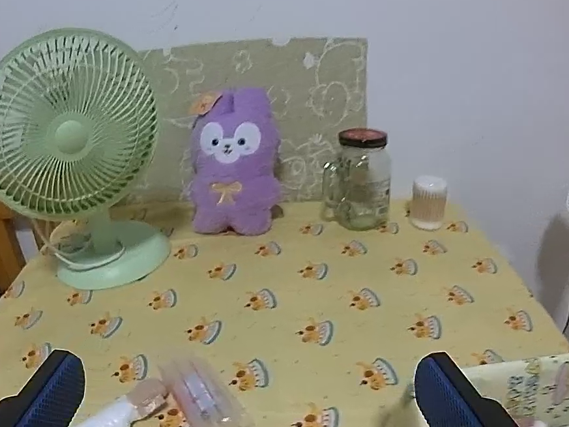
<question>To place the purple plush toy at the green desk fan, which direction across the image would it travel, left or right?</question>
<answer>left</answer>
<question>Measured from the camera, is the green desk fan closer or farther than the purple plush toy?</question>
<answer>closer</answer>
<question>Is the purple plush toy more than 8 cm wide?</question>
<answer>yes</answer>
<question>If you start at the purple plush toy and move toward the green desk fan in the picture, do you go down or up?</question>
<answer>up</answer>
